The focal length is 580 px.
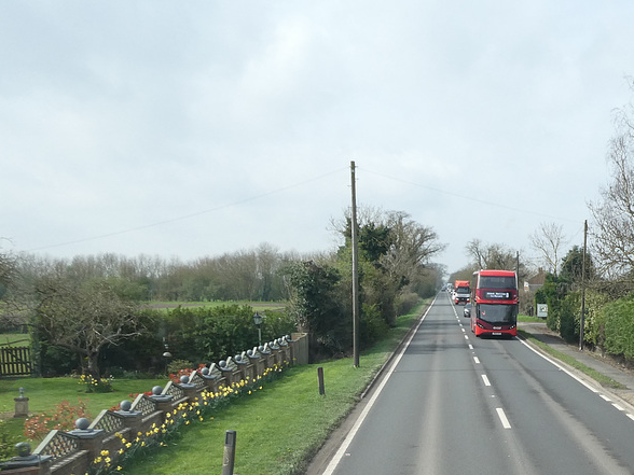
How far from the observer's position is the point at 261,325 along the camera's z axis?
31329 millimetres

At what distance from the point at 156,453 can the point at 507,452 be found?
6.53 meters

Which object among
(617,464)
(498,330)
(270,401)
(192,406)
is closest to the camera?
(617,464)

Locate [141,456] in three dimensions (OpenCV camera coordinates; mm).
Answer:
(-3210, 4013, 10658)

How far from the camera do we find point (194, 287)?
160 ft

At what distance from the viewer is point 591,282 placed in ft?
103

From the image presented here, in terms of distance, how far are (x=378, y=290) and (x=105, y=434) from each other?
120 ft

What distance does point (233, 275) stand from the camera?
199 feet

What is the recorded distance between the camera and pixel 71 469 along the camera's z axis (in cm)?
855

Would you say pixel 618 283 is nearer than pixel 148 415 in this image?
No

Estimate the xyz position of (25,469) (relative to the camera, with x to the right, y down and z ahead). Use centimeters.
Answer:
(-378, 301, 756)

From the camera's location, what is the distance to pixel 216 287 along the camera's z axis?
53927 mm

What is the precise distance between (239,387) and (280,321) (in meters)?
15.1

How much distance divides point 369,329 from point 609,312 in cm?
1406

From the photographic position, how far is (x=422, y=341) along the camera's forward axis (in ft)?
120

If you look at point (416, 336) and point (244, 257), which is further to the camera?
point (244, 257)

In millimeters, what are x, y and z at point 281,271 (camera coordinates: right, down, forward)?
(-2041, 2017, 33784)

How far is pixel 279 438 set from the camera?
1154cm

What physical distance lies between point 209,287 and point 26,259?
33.2m

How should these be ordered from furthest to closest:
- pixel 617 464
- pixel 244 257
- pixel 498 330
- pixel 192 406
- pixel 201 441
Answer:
pixel 244 257 → pixel 498 330 → pixel 192 406 → pixel 201 441 → pixel 617 464

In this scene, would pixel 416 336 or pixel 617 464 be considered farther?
pixel 416 336

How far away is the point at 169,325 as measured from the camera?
3197 cm

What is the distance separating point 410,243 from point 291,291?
39997 mm
